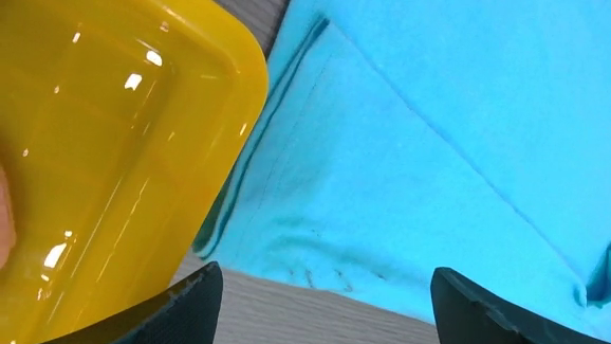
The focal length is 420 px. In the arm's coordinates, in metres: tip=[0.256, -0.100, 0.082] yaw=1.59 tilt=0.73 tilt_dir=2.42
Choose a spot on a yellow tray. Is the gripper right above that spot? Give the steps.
Yellow tray: at (132, 90)
Where the gripper would land: (258, 217)
Gap right in the picture: about -0.048 m
Gap up in the picture: about 0.061 m
Picture right, in the arm's axes = (cos(yaw), sin(yaw)) = (cos(1.59), sin(1.59)) = (-0.019, 1.000)
Picture up, in the arm's axes = (-sin(yaw), cos(yaw)) = (-1.000, -0.019)
Move = gap right * picture right + gap up * picture up = -0.048 * (-0.019, 1.000) + 0.061 * (-1.000, -0.019) = (-0.060, -0.049) m
Target = tip + move = (0.256, -0.100) + (-0.060, -0.049) = (0.196, -0.149) m
Length of the move = sqrt((-0.060)^2 + (-0.049)^2) = 0.077 m
Lined up (within 0.02 m)? 0.077 >= 0.02, so no
